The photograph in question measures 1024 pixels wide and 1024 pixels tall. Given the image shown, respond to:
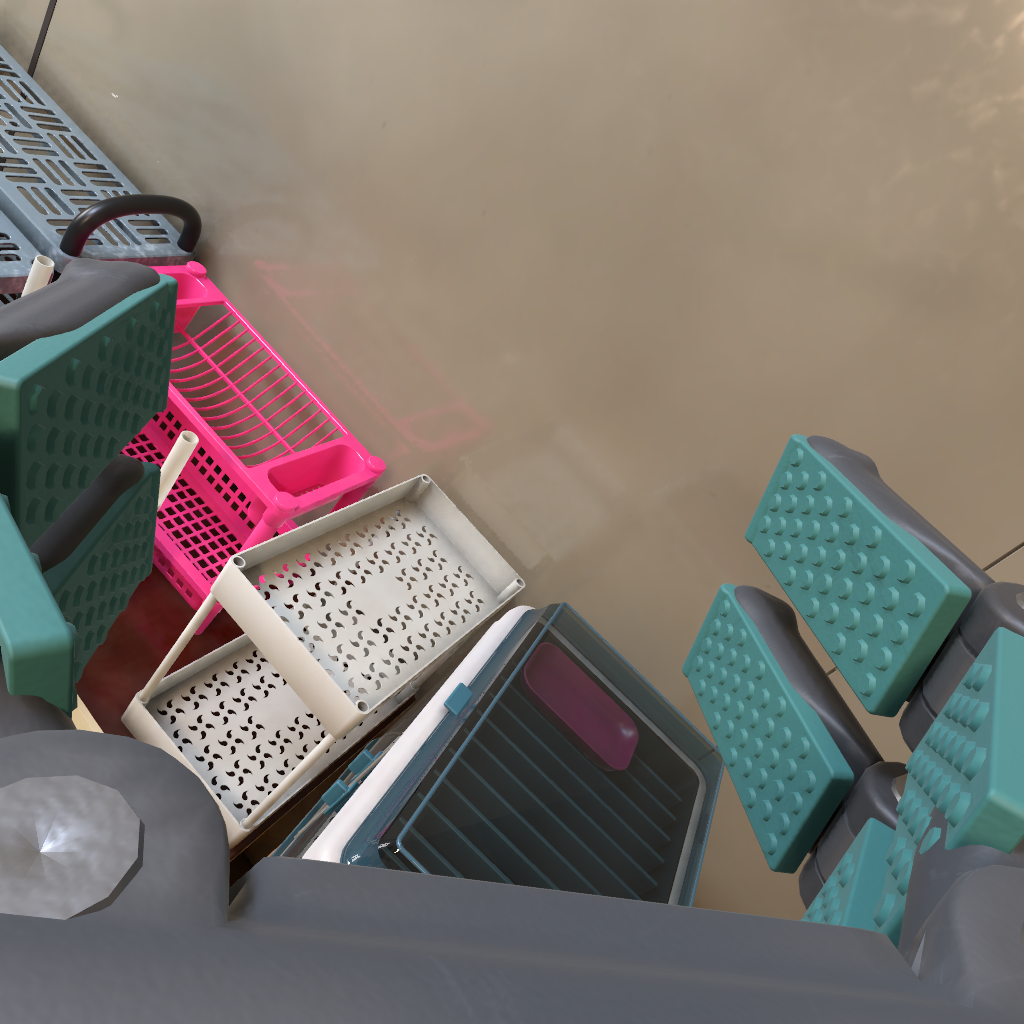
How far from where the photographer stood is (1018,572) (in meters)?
0.807

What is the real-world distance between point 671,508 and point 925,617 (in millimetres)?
867

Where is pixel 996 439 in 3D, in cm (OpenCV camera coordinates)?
(46.8, -7.0, 78.4)

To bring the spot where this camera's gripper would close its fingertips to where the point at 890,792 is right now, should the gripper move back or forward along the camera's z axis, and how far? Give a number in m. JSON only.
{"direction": "back", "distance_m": 0.024}

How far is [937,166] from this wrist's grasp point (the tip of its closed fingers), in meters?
0.799

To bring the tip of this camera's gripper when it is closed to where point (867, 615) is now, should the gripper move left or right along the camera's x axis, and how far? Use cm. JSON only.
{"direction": "right", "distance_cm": 5.3}

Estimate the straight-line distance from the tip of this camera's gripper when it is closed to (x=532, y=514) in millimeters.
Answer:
911

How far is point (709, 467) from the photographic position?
918 mm

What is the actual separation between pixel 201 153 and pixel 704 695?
47.17 inches

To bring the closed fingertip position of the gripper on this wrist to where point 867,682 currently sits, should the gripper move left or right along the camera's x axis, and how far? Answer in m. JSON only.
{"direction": "right", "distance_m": 0.052}

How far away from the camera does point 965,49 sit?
0.712 metres

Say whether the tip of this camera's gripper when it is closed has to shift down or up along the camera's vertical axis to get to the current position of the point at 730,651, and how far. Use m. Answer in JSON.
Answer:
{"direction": "down", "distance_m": 0.022}

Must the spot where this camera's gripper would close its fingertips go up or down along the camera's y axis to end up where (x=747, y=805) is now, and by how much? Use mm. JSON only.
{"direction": "down", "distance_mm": 43}

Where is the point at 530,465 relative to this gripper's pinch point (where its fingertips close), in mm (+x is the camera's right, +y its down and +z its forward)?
(30, -60, 892)

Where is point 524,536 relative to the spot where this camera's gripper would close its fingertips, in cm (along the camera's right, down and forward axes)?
(2.3, 3.0, 92.4)

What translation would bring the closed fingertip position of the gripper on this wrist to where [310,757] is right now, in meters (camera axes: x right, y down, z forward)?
(-0.186, 0.234, 0.651)

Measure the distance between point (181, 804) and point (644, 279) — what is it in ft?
2.984

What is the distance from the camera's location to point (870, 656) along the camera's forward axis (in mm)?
104

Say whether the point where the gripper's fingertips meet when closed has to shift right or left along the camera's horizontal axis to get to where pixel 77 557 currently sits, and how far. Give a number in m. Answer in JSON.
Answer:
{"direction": "left", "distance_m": 0.048}

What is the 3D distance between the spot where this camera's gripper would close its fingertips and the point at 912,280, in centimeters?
79.1
